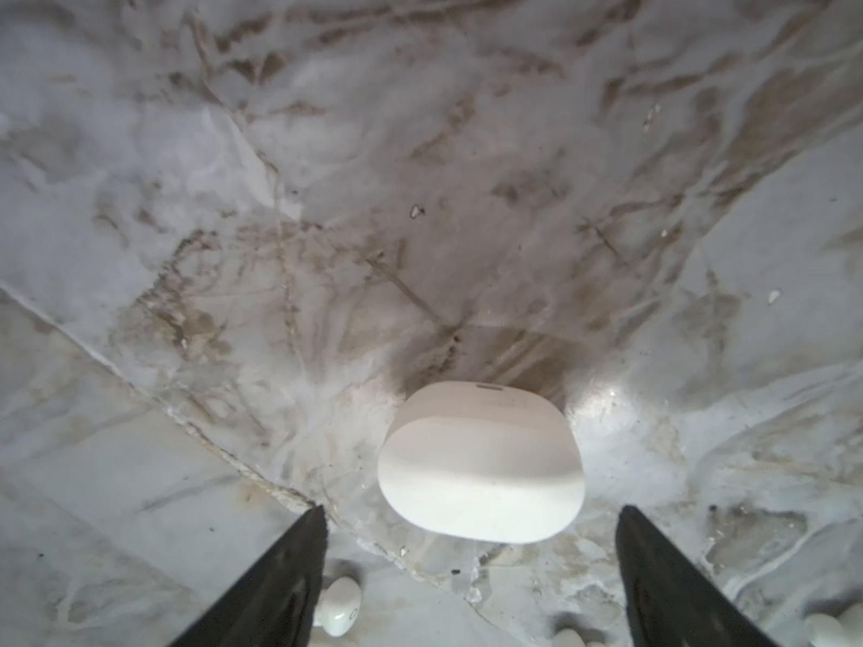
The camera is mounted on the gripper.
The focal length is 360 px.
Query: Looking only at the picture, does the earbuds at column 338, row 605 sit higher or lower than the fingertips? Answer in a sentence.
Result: In the picture, the earbuds at column 338, row 605 appears lower than the fingertips.
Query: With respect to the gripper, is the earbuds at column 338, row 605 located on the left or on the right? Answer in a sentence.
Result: The earbuds at column 338, row 605 is positioned to the gripper's left.
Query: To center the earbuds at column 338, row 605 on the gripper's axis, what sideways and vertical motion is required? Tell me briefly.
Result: Move the gripper 5 cm left and 7 cm down.
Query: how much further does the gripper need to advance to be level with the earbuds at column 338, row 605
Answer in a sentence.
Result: The forward offset of the earbuds at column 338, row 605 from the gripper's fingertips along the gripper's axis is 2 cm.
